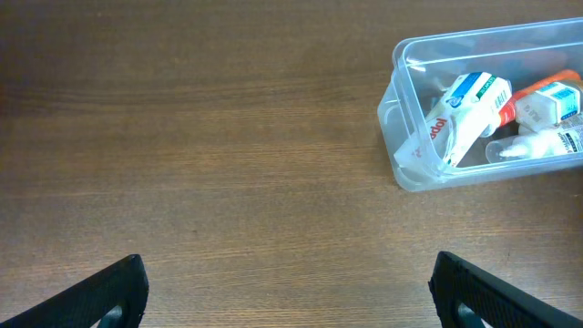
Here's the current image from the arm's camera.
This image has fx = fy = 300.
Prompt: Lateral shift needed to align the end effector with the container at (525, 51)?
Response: 24.3 centimeters right.

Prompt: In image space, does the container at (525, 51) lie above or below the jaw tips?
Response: Above.

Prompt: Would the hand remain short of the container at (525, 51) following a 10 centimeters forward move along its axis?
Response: Yes.

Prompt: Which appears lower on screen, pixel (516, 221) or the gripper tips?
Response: The gripper tips.

